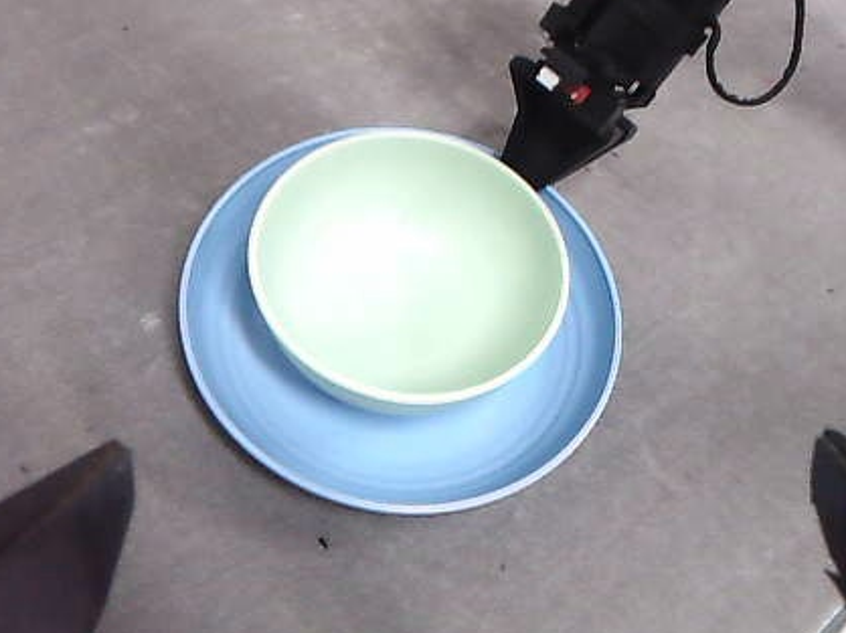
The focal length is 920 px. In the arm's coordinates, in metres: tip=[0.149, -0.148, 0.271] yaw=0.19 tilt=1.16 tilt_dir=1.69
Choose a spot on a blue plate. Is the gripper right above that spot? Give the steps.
Blue plate: pixel (458, 458)
Where the gripper would land: below the image
Error right in the image ≈ 0.027 m
Error up in the image ≈ 0.155 m
Image right, in the arm's axes = (cos(yaw), sin(yaw)) = (cos(0.19), sin(0.19)) = (0.982, 0.189)
Image up, in the arm's axes = (-sin(yaw), cos(yaw)) = (-0.189, 0.982)
Move = error right * image right + error up * image up = 0.027 * (0.982, 0.189) + 0.155 * (-0.189, 0.982) = (-0.003, 0.157) m
New position = tip + move = (0.149, -0.148) + (-0.003, 0.157) = (0.146, 0.009) m
Length of the move = sqrt((-0.003)^2 + 0.157^2) = 0.157 m
Lined up (within 0.02 m)? 0.157 >= 0.02, so no
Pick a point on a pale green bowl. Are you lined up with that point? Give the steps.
Pale green bowl: pixel (409, 265)
Where the gripper would land: below the image
Error right in the image ≈ 0.000 m
Error up in the image ≈ 0.252 m
Image right, in the arm's axes = (cos(yaw), sin(yaw)) = (cos(0.19), sin(0.19)) = (0.982, 0.189)
Image up, in the arm's axes = (-sin(yaw), cos(yaw)) = (-0.189, 0.982)
Move = error right * image right + error up * image up = 0.000 * (0.982, 0.189) + 0.252 * (-0.189, 0.982) = (-0.048, 0.247) m
New position = tip + move = (0.149, -0.148) + (-0.048, 0.247) = (0.101, 0.099) m
Length of the move = sqrt((-0.048)^2 + 0.247^2) = 0.252 m
Lined up (within 0.02 m)? 0.252 >= 0.02, so no
